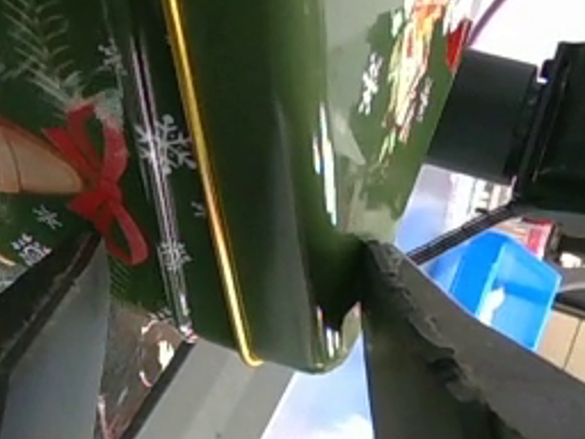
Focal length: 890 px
- Where along the depth axis is the spot at (284, 133), counting from the camera? Round it.
- Maybe 0.11 meters.
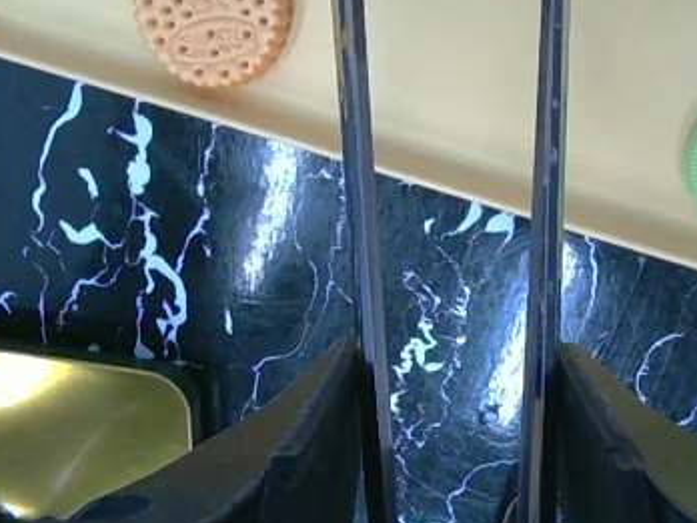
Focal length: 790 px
- Where along the depth axis is the spot at (147, 97), counting from the camera? Round it.
- Maybe 0.26 meters.
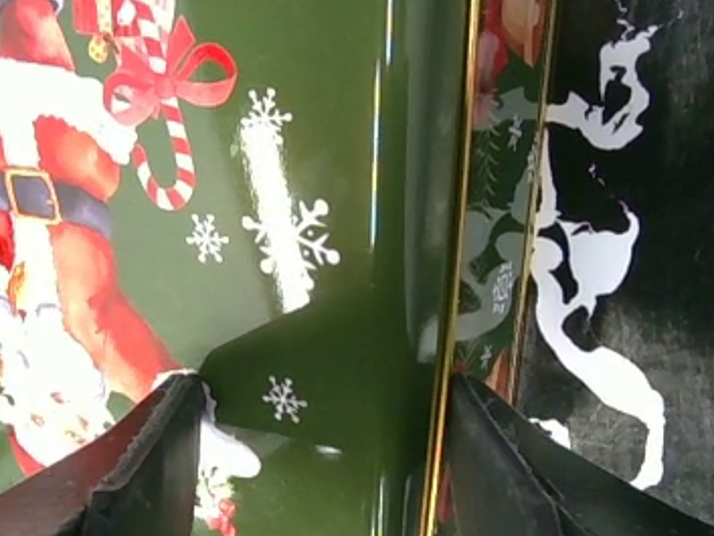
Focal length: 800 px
- Where along the depth axis is the spot at (259, 134), counting from the camera? Round it.
- Maybe 0.12 meters.
